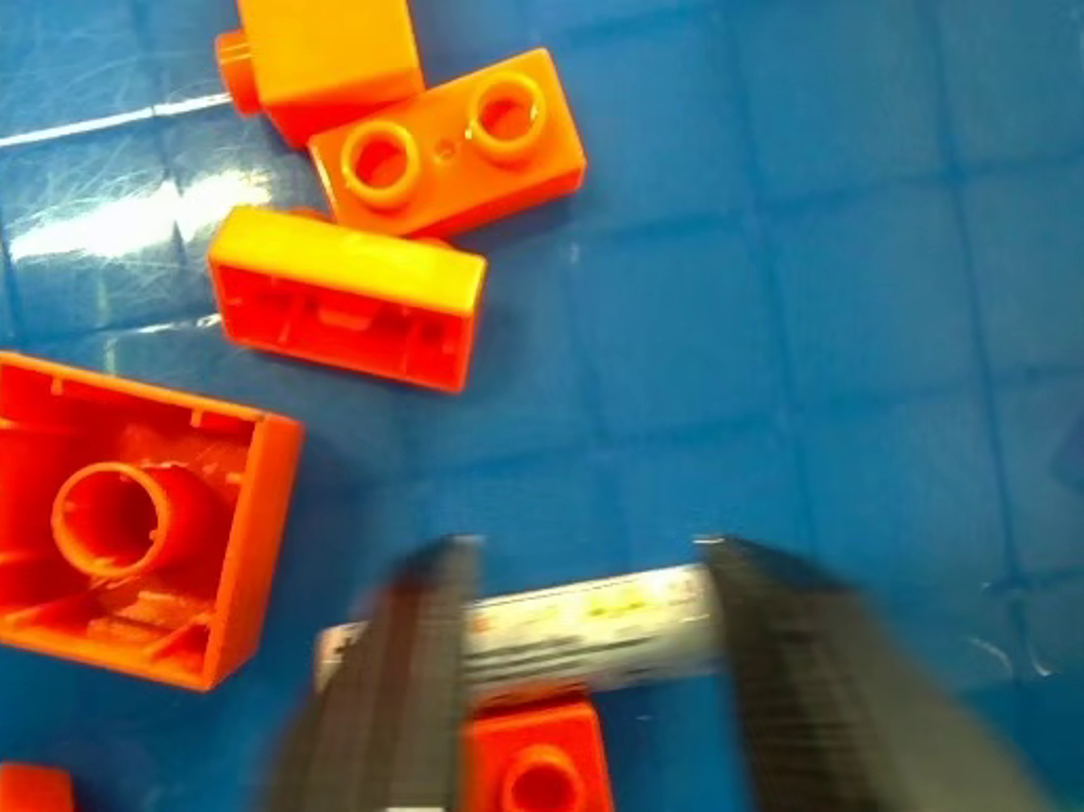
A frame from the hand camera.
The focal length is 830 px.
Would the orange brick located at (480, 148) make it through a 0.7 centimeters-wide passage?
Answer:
No.
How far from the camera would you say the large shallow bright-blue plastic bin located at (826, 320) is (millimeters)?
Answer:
Looks like 121 millimeters.
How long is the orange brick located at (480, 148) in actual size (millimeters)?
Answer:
34 millimeters, roughly.
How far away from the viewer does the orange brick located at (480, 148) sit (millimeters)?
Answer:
108 millimeters.
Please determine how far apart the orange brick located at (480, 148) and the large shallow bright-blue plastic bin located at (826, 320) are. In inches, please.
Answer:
Around 2.2 inches.
